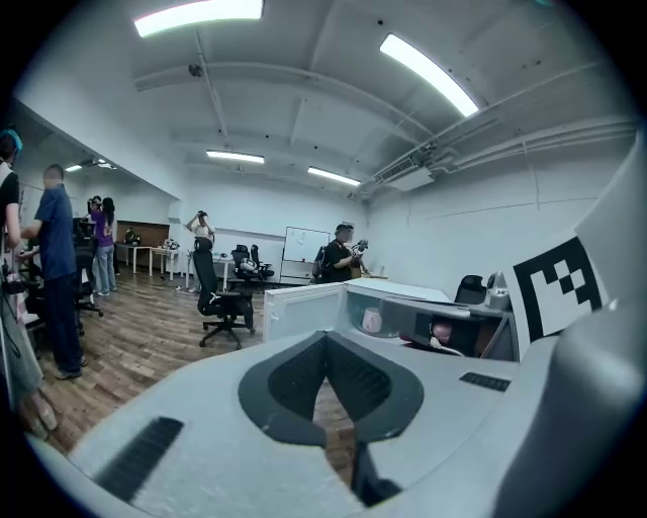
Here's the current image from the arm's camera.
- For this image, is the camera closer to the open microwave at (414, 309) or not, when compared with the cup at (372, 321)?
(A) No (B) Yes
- B
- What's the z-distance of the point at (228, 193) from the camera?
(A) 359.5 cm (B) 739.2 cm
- A
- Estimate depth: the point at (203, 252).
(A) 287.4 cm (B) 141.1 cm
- B
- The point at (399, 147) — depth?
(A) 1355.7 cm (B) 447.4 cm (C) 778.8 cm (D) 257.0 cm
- D
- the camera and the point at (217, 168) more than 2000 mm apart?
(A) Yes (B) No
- A
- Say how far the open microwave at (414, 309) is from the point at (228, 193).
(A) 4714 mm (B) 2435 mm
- A
